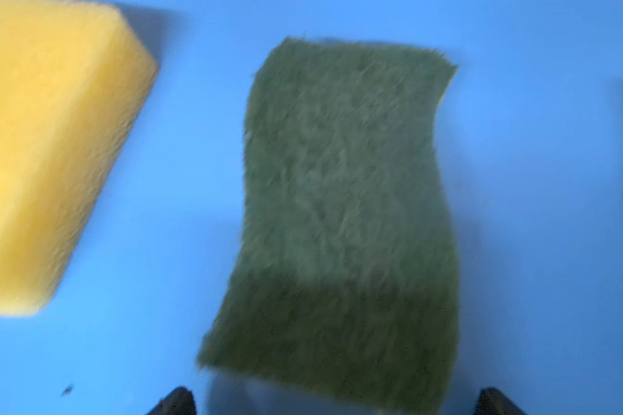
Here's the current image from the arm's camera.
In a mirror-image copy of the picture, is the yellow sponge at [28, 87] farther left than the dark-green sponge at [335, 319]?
no

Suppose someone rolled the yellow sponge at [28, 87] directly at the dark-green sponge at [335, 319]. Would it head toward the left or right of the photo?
right

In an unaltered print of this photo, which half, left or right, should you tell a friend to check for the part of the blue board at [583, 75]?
right

